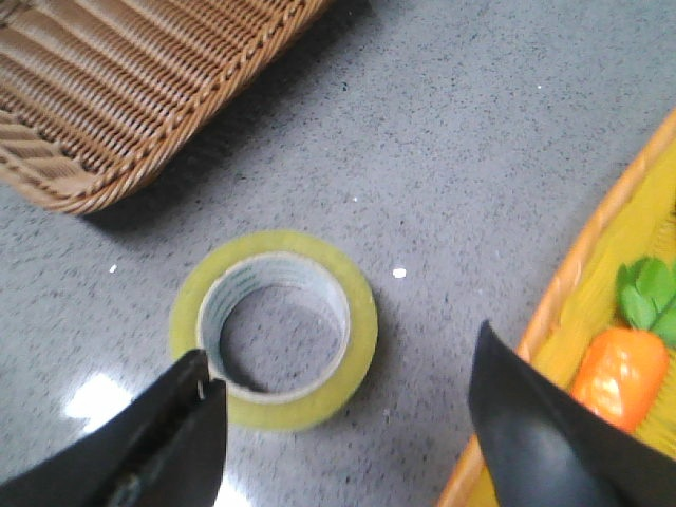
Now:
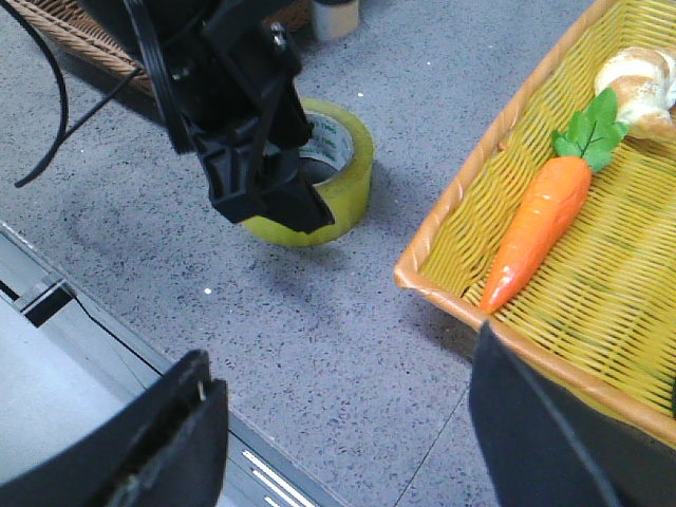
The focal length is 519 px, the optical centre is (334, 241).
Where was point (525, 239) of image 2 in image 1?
hidden
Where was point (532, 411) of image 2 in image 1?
on the gripper
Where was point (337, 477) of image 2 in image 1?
out of view
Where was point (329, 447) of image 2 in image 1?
out of view
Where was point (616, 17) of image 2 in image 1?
out of view
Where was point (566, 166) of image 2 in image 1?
[638, 355]
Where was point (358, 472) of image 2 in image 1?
out of view
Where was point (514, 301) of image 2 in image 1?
out of view
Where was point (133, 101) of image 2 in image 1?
hidden
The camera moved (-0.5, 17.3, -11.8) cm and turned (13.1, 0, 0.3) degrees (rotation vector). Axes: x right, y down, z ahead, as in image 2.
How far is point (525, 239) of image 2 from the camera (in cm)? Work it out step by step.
In image 1: hidden, so can't triangulate
Estimated depth ~ 34.5 cm
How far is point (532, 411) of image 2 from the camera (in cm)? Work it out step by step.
In image 1: it moves with the camera, so can't triangulate
Estimated depth ~ 8.4 cm
